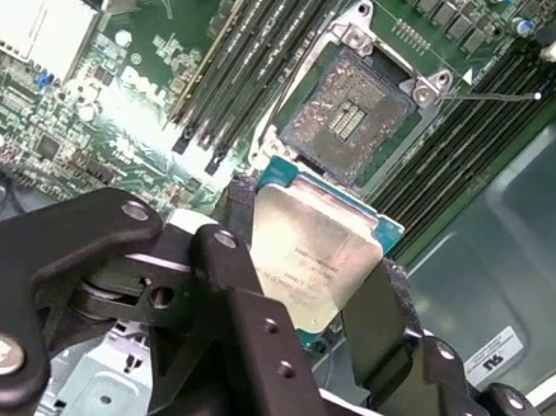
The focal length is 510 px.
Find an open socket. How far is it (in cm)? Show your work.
Position in the image: (361, 101)
Edges: (296, 71), (399, 158)
Size in the image = sqrt((399 - 296)**2 + (158 - 71)**2) = 135 px
Real size ~ 7.5 cm
Depth = focal length * real size / size in the image = 510 * 7.5 / 135 = 28.3 cm
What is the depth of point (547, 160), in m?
0.27
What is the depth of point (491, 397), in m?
0.11
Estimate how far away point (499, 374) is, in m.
0.21
